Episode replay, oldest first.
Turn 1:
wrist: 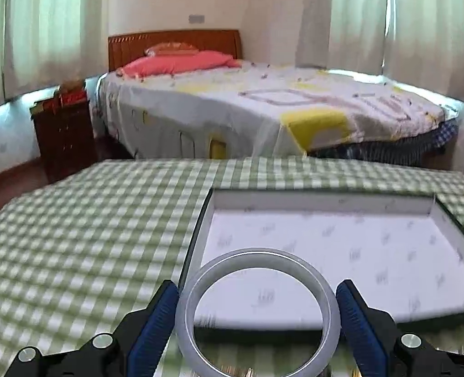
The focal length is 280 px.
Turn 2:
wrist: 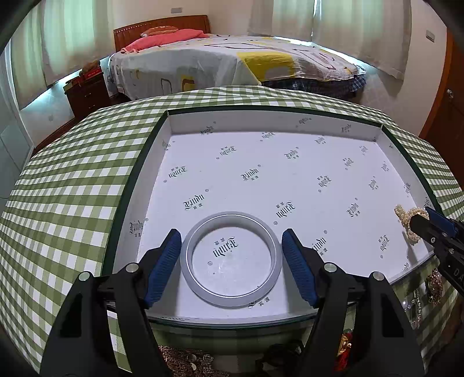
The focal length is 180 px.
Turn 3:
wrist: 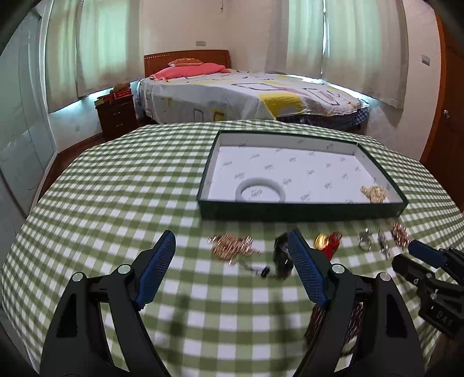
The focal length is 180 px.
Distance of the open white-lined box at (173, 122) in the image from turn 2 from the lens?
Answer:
0.7 ft
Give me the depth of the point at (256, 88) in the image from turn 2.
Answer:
1.2 ft
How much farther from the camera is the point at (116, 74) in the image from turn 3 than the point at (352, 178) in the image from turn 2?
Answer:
4.4 ft
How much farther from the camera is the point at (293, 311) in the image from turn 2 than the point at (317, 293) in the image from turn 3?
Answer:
0.1 ft
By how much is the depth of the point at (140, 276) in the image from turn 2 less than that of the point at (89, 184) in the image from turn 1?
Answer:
1.3 ft
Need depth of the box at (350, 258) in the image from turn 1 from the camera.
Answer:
0.9 ft
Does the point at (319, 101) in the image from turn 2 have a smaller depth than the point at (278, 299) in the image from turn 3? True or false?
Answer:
false
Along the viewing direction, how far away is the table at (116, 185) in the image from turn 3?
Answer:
0.9 ft
